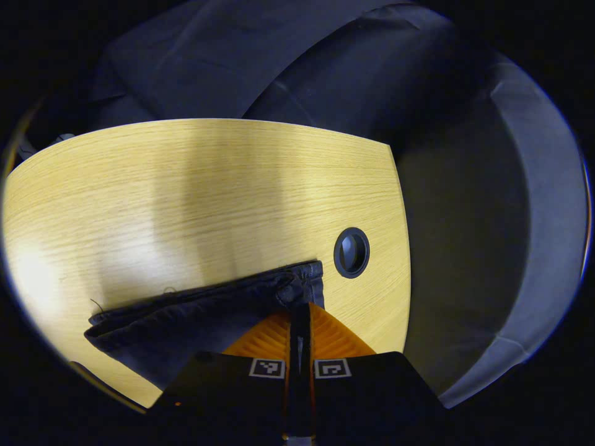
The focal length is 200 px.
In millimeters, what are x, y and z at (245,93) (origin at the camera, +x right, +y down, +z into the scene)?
(-123, -336, 354)

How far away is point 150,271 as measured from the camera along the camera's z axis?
10.1 centimetres

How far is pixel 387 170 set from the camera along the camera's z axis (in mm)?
279

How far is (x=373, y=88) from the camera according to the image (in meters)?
0.28

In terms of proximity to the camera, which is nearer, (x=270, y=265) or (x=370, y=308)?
(x=270, y=265)

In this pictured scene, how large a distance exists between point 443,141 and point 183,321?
15.28 inches

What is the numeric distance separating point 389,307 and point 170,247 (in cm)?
30.4

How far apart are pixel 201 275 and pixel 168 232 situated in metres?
0.04

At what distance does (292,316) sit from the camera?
0.12m

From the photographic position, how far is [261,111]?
0.42 metres

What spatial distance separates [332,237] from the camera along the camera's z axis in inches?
7.74

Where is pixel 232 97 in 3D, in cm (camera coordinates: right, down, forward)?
(-15.8, -33.9, 36.6)

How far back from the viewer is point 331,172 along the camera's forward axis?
20.3 centimetres

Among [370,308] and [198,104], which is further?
[198,104]

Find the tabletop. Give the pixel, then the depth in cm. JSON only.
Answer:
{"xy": [188, 186], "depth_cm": 12.1}

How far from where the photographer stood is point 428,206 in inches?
10.38

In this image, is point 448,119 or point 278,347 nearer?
point 278,347

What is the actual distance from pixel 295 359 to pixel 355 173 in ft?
0.73
